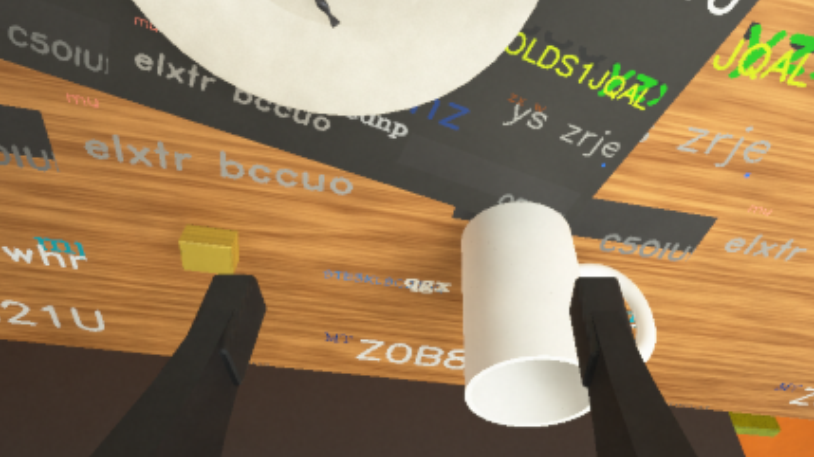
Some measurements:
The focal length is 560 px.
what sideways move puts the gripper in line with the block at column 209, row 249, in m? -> left 0.139 meters
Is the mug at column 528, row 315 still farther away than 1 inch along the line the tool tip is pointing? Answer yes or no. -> yes
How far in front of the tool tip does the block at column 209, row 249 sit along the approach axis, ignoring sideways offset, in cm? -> about 14.7 centimeters
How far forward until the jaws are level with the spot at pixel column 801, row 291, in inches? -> about 6.7 inches
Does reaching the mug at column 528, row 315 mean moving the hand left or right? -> right
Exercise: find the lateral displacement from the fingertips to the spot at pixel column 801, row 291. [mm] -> right 248 millimeters
